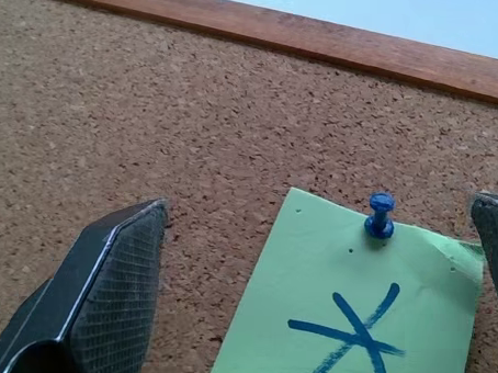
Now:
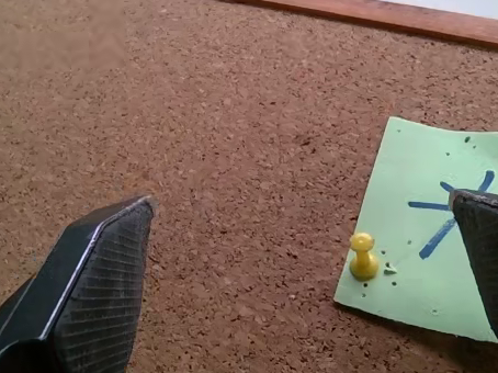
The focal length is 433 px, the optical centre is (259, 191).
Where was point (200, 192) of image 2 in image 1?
hidden
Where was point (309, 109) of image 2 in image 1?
[178, 173]
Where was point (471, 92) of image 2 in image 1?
[374, 146]
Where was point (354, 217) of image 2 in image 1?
[215, 337]
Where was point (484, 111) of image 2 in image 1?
[386, 174]
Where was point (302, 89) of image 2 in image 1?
[173, 143]
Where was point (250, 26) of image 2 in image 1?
[123, 49]
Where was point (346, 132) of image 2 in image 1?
[218, 208]
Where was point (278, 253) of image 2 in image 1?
out of view
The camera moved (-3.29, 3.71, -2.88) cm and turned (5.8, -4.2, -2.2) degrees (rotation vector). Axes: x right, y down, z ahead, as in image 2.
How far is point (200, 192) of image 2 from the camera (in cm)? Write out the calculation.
In image 1: hidden, so can't triangulate
Estimated depth: about 13.9 cm
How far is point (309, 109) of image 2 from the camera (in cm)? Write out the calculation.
In image 1: (178, 173)
Lens distortion: small
Without the rotation = (178, 173) rotated by (-5.8, 4.2, 2.2) degrees = (210, 214)
Shift in y = 214 - 109 = 105 px
Pixels from centre = 214 - 191 = 23 px
Depth = (focal length * move down - pixels from centre * move ahead) / shift = (433 * 3.71 - 23 * (-2.88)) / 105 = (1606.43 - (-66.24)) / 105 = 1672.67 / 105 = 15.9 cm
